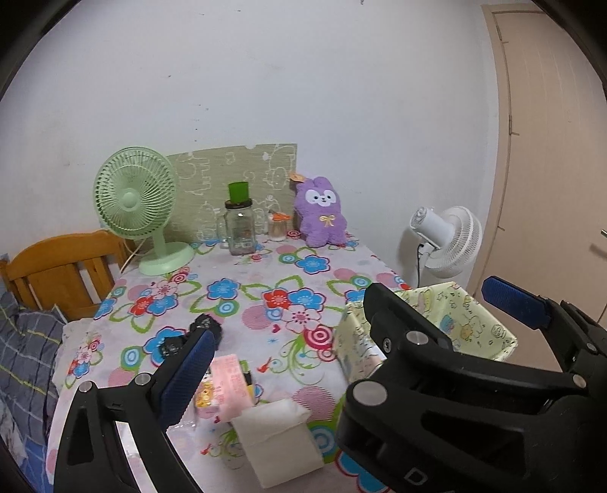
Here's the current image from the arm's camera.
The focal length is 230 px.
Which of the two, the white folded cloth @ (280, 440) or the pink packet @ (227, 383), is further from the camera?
As for the white folded cloth @ (280, 440) and the pink packet @ (227, 383), the farther away is the pink packet.
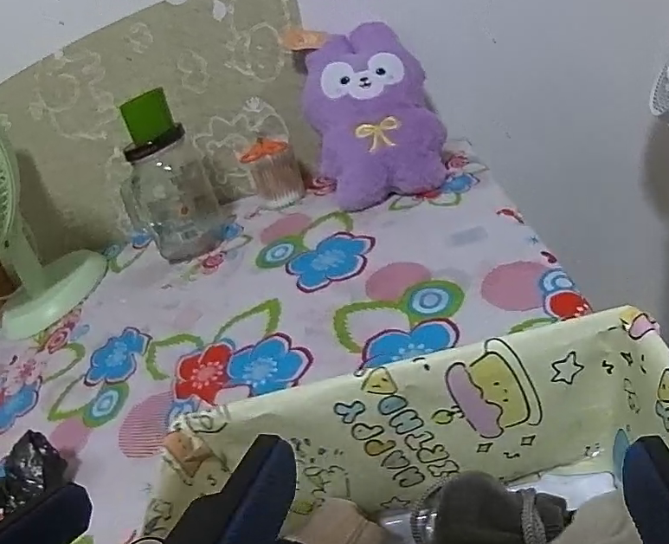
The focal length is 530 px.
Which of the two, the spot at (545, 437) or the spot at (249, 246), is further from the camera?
As for the spot at (545, 437) and the spot at (249, 246), the farther away is the spot at (249, 246).
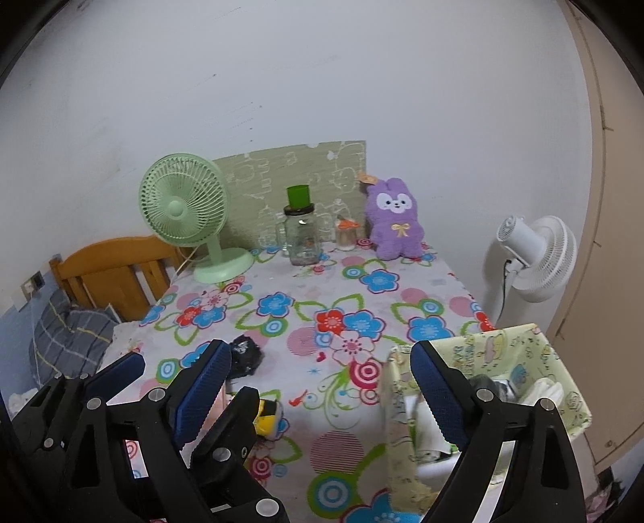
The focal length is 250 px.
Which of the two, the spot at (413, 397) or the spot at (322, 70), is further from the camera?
As for the spot at (413, 397) and the spot at (322, 70), the farther away is the spot at (322, 70).
